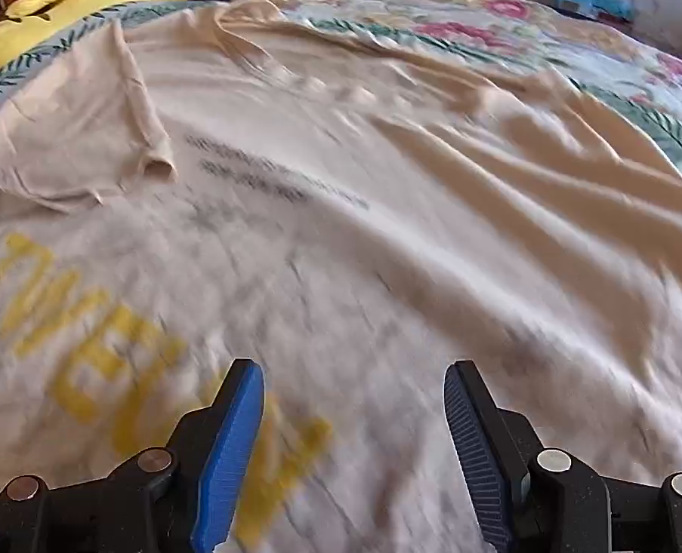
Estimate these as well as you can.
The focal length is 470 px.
Input: How far from the camera would you say the surface at 634,307 is? In centimetres, please. Return JSON.
Output: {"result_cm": 16}
Input: What's the distance from my viewpoint to the surface at 493,468? In centimetres, please. Return JSON.
Output: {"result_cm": 8}
Input: Does the camera see the surface at 192,375 at a greater distance than the surface at 108,285? Return JSON.
Output: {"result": false}
